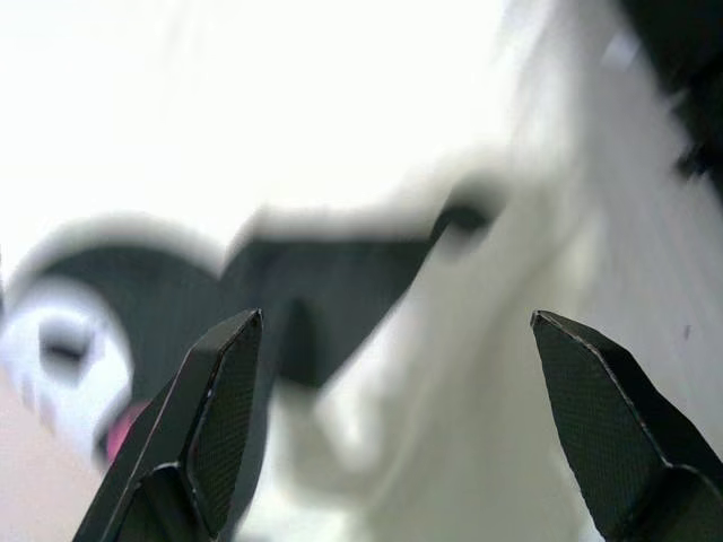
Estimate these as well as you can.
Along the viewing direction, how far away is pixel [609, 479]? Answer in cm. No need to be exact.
8 cm

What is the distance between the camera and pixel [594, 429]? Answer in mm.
81 mm

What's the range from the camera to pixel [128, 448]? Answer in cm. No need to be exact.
7 cm

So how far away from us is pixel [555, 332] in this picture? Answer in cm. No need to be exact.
10 cm

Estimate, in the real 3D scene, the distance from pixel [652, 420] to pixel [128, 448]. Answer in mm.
79 mm

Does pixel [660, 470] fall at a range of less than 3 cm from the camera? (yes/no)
no

